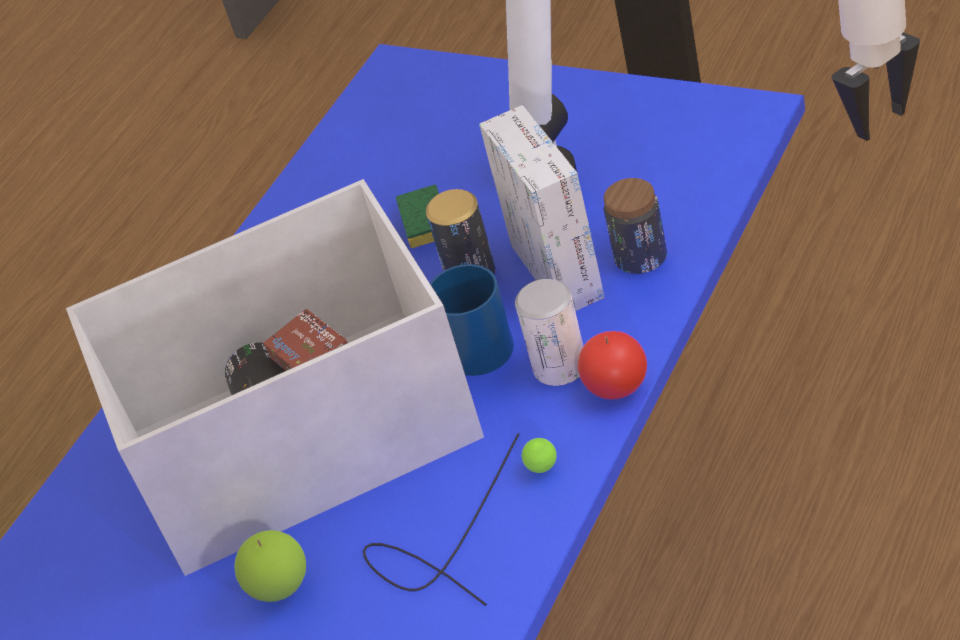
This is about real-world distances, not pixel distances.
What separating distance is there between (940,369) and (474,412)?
1434mm

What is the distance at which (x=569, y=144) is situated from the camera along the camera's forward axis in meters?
2.414

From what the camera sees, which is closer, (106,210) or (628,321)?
(628,321)

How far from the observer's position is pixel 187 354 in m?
2.143

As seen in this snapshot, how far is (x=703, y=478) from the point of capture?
3123 millimetres

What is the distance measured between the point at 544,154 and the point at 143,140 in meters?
2.323

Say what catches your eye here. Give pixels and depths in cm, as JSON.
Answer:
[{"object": "jar", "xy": [634, 226], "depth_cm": 214.0}, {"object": "box", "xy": [542, 204], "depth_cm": 205.2}]

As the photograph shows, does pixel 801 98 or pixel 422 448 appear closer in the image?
pixel 422 448

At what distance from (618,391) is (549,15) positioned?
0.476m

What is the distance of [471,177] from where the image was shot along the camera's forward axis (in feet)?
7.899

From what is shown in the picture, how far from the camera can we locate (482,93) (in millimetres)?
2538

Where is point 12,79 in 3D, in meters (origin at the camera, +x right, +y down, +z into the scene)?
(-1.207, -0.621, 4.527)

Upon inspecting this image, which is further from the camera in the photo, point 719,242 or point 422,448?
point 719,242

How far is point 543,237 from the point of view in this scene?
82.06 inches

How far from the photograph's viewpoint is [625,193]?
2.149 meters

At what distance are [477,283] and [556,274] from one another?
0.097 m

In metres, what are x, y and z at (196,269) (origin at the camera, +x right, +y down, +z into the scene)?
(-0.335, -0.060, 2.072)

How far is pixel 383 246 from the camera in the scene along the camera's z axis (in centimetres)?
213.5
